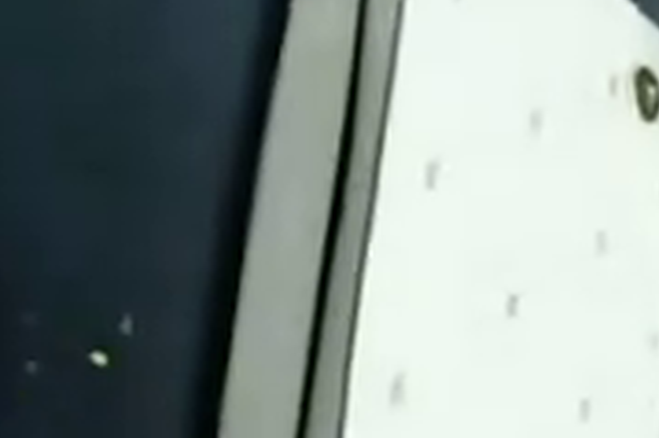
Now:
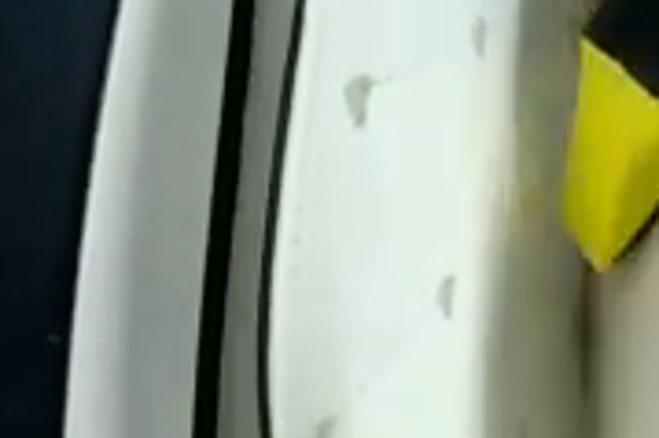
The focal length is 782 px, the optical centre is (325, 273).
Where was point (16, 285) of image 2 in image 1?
[201, 289]
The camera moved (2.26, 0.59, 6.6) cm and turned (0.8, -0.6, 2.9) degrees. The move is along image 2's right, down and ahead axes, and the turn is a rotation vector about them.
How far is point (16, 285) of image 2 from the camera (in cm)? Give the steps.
Same point in image 1: (201, 289)
Lens distortion: too large to triangulate
Depth by eye: about 11.9 cm
